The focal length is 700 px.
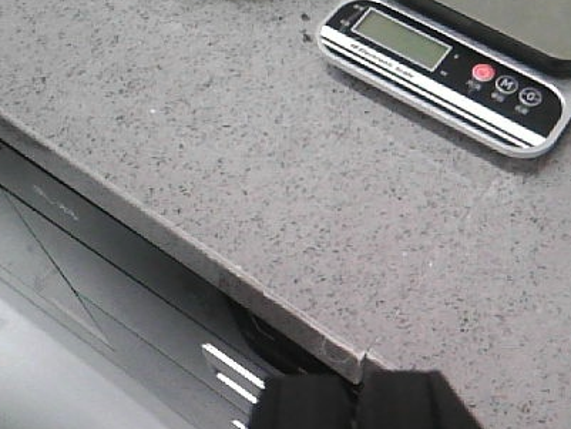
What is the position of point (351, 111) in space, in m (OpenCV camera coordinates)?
(0.037, -0.058, 0.395)

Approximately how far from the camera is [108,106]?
1.320ft

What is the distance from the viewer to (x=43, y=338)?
4.162 ft

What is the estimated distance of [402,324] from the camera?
32.9 cm

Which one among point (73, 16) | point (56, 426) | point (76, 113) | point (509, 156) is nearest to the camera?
point (509, 156)

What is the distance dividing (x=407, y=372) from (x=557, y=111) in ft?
0.971

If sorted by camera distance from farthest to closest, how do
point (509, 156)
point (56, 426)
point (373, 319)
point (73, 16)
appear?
point (56, 426) → point (73, 16) → point (509, 156) → point (373, 319)

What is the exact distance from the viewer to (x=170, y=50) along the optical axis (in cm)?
42.3

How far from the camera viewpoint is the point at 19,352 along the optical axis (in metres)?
1.258

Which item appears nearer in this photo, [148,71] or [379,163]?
[379,163]

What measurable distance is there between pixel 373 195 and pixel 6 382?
1.052 m

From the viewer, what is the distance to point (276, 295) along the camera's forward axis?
0.339m

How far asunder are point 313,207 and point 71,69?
0.546ft

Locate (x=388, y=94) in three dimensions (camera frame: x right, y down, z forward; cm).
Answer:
(5.9, -6.8, 40.0)

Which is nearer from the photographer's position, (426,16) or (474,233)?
(474,233)

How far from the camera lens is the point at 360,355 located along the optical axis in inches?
12.70

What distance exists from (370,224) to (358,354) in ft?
0.228

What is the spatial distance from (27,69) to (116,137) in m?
0.074

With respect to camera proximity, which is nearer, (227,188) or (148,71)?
(227,188)

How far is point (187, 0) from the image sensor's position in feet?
1.454

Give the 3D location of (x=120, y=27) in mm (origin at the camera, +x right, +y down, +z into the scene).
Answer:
(-98, -111, 433)

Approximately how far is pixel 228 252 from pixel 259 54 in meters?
0.132

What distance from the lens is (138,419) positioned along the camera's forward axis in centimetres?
118.3
